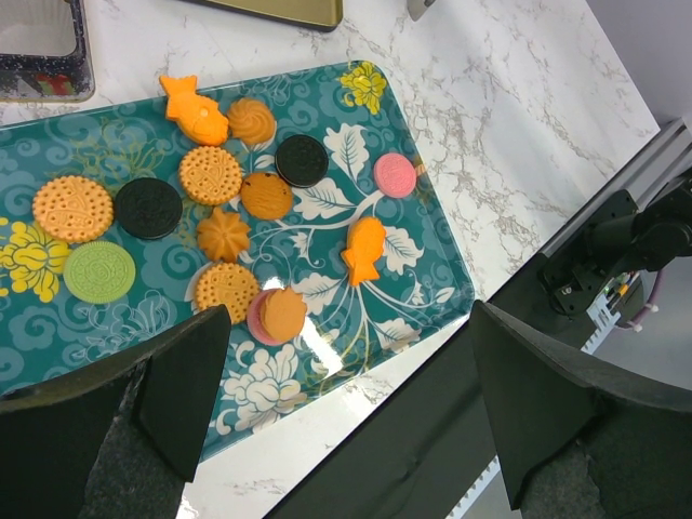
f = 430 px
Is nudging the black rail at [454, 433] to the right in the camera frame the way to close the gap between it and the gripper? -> No.
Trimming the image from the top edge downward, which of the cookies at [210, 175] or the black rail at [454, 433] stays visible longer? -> The black rail.
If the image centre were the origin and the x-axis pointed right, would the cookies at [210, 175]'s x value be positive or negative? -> Negative.
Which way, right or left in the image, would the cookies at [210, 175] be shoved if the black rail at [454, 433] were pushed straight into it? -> Left.
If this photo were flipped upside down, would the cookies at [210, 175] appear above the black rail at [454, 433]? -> No.
